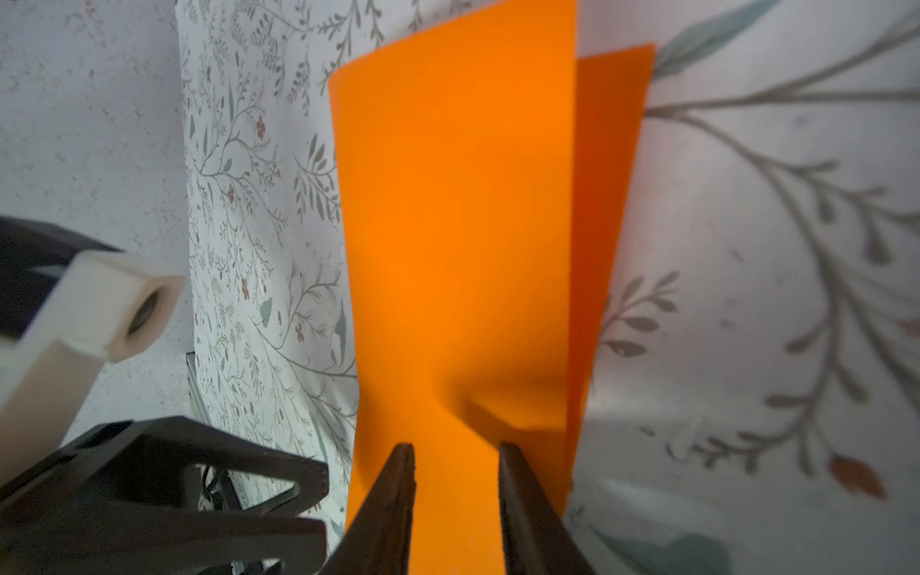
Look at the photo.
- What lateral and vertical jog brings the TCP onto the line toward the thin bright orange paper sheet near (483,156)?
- 0.8 cm right, then 7.6 cm up
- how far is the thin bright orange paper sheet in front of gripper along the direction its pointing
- ~2.9 cm
